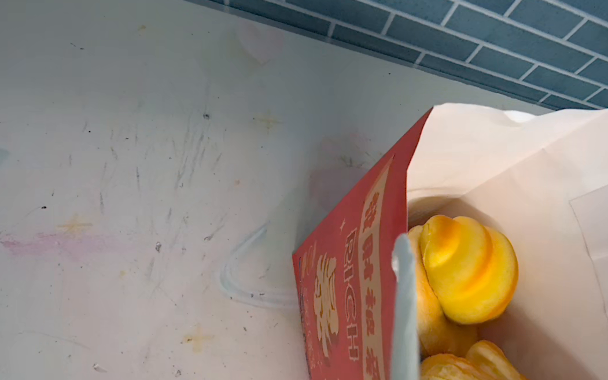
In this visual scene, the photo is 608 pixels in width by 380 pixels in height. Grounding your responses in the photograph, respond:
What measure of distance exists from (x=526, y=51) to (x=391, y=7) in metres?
0.20

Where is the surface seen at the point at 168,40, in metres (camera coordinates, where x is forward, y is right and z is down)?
(0.458, -0.133, -0.141)

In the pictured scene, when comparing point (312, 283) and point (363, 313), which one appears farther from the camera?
point (312, 283)

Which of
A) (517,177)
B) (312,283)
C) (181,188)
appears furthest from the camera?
(181,188)

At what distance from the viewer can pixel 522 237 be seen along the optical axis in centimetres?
22.6

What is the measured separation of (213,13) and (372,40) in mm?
186

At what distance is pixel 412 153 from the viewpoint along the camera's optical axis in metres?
0.14

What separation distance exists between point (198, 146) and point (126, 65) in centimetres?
10.1

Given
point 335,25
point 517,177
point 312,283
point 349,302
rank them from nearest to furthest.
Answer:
1. point 349,302
2. point 517,177
3. point 312,283
4. point 335,25

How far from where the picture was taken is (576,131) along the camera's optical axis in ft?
0.58

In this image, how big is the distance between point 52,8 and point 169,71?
112 millimetres

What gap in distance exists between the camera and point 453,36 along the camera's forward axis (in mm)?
483

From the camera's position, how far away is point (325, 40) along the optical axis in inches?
20.13

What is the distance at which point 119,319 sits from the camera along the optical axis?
14.03 inches

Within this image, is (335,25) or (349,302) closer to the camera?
(349,302)

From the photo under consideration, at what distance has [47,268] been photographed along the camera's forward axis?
0.36 m

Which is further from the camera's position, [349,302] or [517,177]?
[517,177]

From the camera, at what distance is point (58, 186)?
1.274ft

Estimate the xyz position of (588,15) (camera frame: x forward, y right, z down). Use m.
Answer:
(0.425, 0.336, -0.194)

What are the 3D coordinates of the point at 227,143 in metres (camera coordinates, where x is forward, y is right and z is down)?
(0.428, -0.073, -0.041)

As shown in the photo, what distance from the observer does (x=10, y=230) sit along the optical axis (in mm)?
370

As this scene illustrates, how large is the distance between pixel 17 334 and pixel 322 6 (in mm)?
409

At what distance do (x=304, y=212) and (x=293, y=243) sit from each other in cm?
3.3
